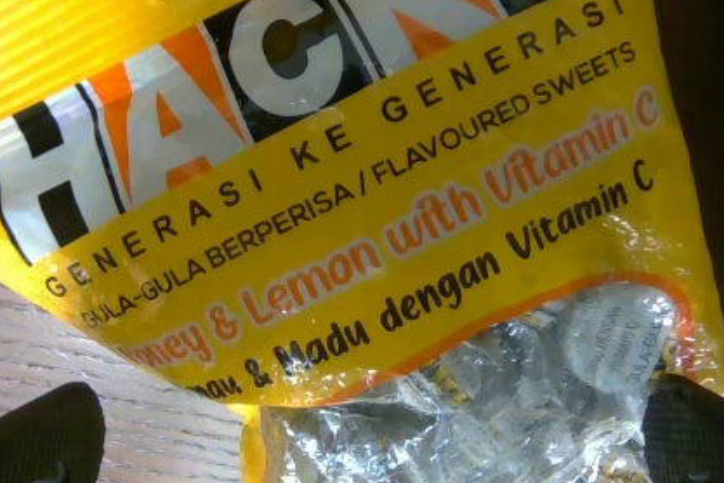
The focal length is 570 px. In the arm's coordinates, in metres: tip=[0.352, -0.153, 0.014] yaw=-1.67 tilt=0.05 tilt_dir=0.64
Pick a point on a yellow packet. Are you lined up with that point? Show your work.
Yellow packet: at (287, 131)
Spot straight below the gripper: (367, 421)
Error right in the image ≈ -0.011 m
Error up in the image ≈ 0.049 m
Image right, in the arm's axes = (cos(yaw), sin(yaw)) = (cos(-1.67), sin(-1.67)) = (-0.099, -0.995)
Image up, in the arm's axes = (-sin(yaw), cos(yaw)) = (0.995, -0.099)
Move = error right × image right + error up × image up = -0.011 × (-0.099, -0.995) + 0.049 × (0.995, -0.099) = (0.050, 0.006) m
New position = tip + move = (0.352, -0.153) + (0.050, 0.006) = (0.402, -0.147) m
Length of the move = √(0.050² + 0.006²) = 0.050 m
Lined up (within 0.02 m)? 0.050 ≥ 0.02, so no
